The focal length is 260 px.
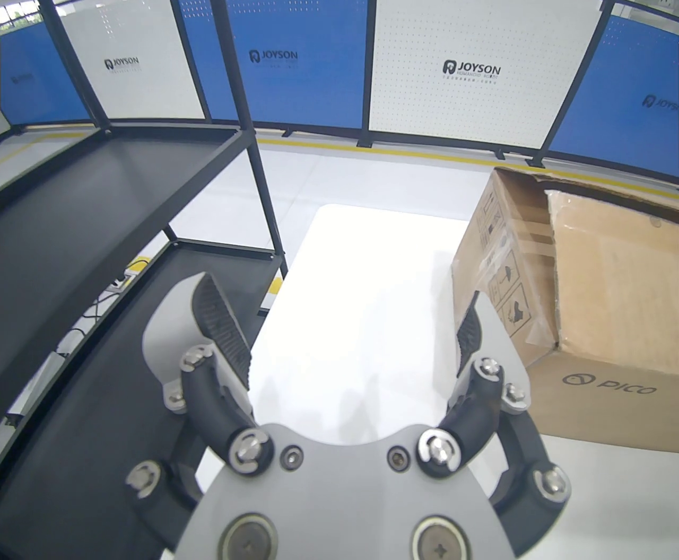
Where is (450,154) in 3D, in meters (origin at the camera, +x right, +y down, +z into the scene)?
(0.904, -1.092, 2.177)

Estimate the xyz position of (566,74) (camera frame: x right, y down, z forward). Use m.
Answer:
(1.554, -1.458, 1.608)

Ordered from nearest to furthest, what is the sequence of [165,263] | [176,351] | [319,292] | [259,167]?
[176,351] → [319,292] → [259,167] → [165,263]

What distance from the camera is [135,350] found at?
567mm

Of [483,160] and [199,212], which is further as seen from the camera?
[483,160]

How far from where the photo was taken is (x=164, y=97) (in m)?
2.156

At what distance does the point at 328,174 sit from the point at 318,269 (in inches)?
67.46

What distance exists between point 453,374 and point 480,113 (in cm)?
237.5

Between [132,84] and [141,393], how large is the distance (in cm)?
293.9

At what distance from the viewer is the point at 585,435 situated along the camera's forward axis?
0.757ft

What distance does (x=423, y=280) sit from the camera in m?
0.391

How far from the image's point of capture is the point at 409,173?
195.2 cm

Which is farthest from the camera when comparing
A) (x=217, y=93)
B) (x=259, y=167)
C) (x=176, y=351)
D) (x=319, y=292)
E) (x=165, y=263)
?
(x=217, y=93)

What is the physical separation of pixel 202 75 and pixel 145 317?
237.1cm

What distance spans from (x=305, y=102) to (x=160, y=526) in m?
2.603

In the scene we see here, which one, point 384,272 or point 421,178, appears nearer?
point 384,272

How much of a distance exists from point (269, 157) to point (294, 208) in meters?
0.793

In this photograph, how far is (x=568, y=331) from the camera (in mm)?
147

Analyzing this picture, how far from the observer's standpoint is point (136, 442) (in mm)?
446

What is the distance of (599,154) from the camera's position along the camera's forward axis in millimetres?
1923

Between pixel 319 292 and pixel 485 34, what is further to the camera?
pixel 485 34

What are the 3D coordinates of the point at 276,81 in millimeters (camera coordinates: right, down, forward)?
(-581, -1629, 2017)

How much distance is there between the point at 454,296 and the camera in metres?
0.363
